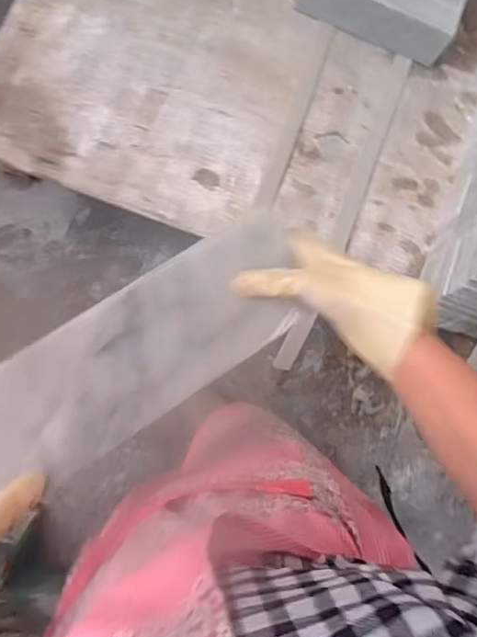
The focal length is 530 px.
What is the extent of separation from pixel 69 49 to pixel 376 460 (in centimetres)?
107.1

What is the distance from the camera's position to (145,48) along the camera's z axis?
0.981 m

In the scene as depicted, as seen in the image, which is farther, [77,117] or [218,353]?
[77,117]

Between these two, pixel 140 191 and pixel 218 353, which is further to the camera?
pixel 140 191

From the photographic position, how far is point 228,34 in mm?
1003

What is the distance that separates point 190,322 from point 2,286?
90.8cm

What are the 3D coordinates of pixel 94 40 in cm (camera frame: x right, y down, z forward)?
(-27.3, -53.0, 97.8)

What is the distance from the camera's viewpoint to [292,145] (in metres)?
0.992

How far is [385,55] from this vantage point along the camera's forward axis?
102.0 centimetres

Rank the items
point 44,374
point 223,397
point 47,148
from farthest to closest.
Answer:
point 223,397 > point 47,148 > point 44,374

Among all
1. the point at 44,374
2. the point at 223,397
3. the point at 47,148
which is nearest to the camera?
the point at 44,374

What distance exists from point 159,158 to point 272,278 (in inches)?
25.02

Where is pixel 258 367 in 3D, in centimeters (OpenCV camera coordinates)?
(4.8, 10.3, 121.1)

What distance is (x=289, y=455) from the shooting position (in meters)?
0.477

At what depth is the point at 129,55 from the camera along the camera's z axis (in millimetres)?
977

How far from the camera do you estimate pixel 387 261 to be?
1.014 meters

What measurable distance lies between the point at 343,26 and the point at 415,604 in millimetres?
1058

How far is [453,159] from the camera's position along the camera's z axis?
1.028 m

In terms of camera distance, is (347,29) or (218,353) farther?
(347,29)

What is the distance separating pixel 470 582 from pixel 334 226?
814 mm

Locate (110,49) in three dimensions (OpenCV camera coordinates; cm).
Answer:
(-24.1, -51.4, 97.7)

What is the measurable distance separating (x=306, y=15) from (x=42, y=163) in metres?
0.591

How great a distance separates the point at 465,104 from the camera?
1.044 metres
